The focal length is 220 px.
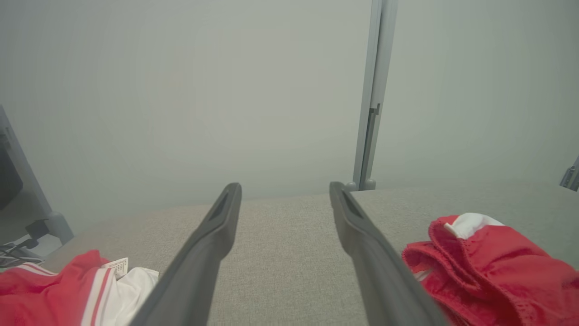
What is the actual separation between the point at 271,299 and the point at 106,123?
2.129ft

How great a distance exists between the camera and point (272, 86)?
24.51 inches

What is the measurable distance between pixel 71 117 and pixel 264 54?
0.54m

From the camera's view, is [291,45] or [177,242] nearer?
[177,242]

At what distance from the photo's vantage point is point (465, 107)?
0.73m

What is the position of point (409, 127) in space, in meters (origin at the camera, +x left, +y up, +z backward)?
(-0.406, 0.154, -0.741)

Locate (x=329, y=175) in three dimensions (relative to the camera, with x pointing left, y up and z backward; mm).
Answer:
(-139, -9, -767)

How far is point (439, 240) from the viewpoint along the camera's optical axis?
0.792ft

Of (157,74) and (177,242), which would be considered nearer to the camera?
(177,242)

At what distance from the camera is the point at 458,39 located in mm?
638

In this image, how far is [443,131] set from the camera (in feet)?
2.50

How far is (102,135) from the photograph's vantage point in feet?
1.97

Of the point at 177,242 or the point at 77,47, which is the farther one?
the point at 77,47

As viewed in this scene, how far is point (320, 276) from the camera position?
10.67 inches

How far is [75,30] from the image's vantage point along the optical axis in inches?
19.36

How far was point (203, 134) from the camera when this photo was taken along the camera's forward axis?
2.118 feet

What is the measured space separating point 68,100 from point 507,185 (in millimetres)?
1101

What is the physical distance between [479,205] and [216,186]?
66.8 centimetres

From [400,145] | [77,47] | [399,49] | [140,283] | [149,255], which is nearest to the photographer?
[140,283]

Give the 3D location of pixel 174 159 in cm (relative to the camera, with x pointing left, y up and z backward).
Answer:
(34.2, 4.0, -66.0)

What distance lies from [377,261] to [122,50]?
71.6 centimetres

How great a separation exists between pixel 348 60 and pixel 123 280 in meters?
0.68

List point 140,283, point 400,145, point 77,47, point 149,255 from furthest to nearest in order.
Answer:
point 400,145, point 77,47, point 149,255, point 140,283
